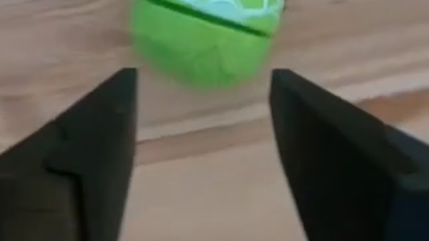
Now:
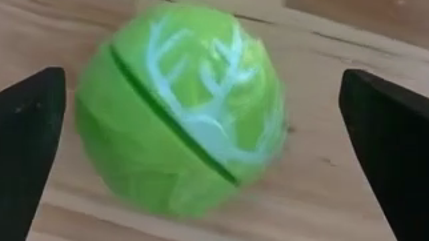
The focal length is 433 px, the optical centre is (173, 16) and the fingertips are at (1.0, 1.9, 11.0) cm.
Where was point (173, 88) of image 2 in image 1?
out of view
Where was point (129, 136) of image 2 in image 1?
[175, 37]
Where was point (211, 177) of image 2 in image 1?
[243, 38]
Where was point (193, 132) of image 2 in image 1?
[213, 12]
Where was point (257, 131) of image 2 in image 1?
out of view
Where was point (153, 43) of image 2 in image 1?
out of view
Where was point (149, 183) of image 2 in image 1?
[205, 58]
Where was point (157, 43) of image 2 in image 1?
out of view
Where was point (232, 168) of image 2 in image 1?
[252, 23]
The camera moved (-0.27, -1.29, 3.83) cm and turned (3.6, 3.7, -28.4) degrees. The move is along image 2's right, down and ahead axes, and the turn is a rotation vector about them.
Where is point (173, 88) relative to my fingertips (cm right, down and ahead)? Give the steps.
Same point in image 1: out of view, so can't triangulate
Depth ≈ 9.3 cm
Right of the camera = (x - centre x) · depth / focal length = (173 - 173) · 9.3 / 433 = 0.0 cm
Down from the camera = (y - centre y) · depth / focal length = (88 - 16) · 9.3 / 433 = 1.5 cm
From the fingertips = (right, down, depth) - fingertips = (0.0, 1.5, 9.3) - (1.0, 1.9, 11.0) = (-1.0, -0.4, -1.7) cm
Between the fingers? yes
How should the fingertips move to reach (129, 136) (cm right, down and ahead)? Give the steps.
Same point in image 1: (175, 37)
Lens distortion: small
Corrected for the turn = (175, 37) rotated by (-3.6, -3.7, 28.4) degrees = (131, 55)
Parallax in y = 55 - 136 = -81 px
Pixels from centre = 55 - 16 = 39 px
Depth = (focal length · move down - pixels from centre · move ahead) / parallax = (433 · (-1.29) - 39 · 3.83) / (-81) = (-558.57 - 149.37) / (-81) = -707.94 / (-81) = 8.7 cm
Right of the camera = (x - centre x) · depth / focal length = (129 - 173) · 8.7 / 433 = -0.9 cm
Down from the camera = (y - centre y) · depth / focal length = (136 - 16) · 8.7 / 433 = 2.4 cm
From the fingertips = (right, down, depth) - fingertips = (-0.9, 2.4, 8.7) - (1.0, 1.9, 11.0) = (-1.9, 0.5, -2.3) cm
Between the fingers? yes
